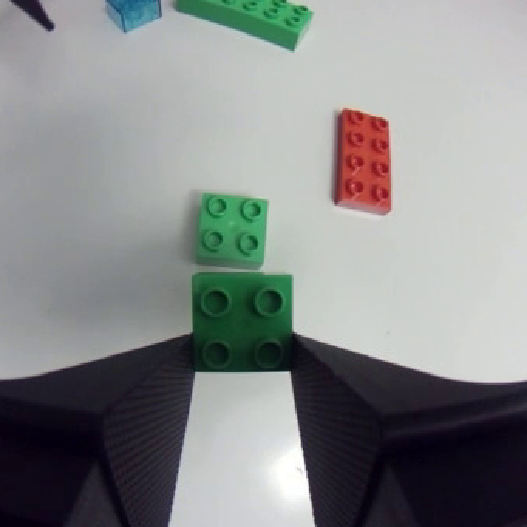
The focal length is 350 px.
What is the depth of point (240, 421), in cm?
16.0
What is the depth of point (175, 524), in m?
0.142
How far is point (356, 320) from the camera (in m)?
0.178
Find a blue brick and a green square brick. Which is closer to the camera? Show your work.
Blue brick: pixel (132, 5), depth ~ 19.2 cm
Green square brick: pixel (232, 232), depth ~ 16.2 cm
Depths: 16.2 < 19.2
Closer: green square brick
